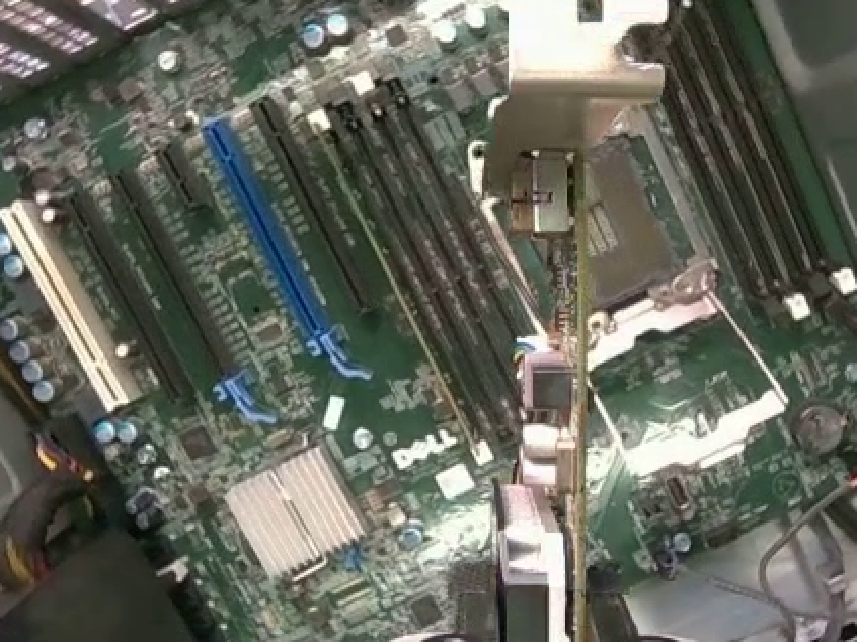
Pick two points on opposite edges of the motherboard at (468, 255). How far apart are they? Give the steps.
Physical span ≈ 32.0 cm
Edges: (54, 410), (801, 131)
Apparent span = sqrt((801 - 54)^2 + (410 - 131)^2) = 797 px
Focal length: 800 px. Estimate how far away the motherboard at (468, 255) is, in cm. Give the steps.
Depth = focal length * physical span / apparent span = 800 * 32.0 / 797 = 32.1 cm
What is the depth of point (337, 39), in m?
0.302
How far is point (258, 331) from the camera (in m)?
0.318
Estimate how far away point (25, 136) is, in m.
0.306
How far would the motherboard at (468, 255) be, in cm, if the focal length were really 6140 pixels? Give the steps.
Depth = focal length * physical span / apparent span = 6140 * 32.0 / 797 = 246.5 cm
